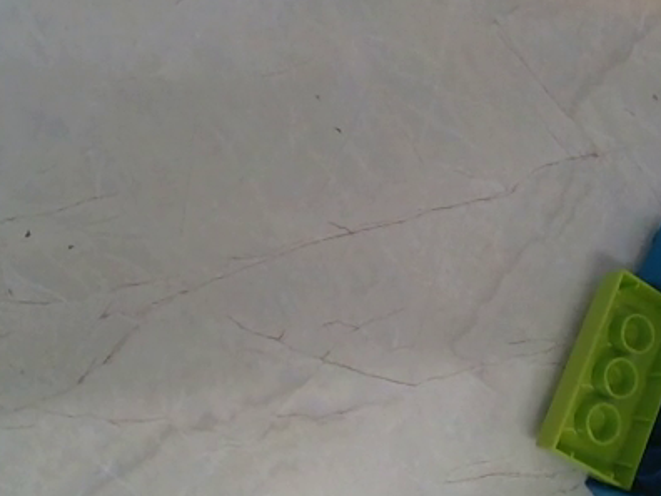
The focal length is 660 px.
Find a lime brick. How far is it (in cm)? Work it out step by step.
Position in the image: (615, 376)
Edge pixels: (581, 466), (651, 285)
Apparent size = sqrt((651 - 581)^2 + (466 - 285)^2) = 194 px
True size ≈ 6.3 cm
Distance from the camera = focal length * true size / apparent size = 660 * 6.3 / 194 = 21.4 cm
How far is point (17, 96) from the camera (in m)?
0.179
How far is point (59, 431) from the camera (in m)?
0.174
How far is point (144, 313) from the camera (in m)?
0.183
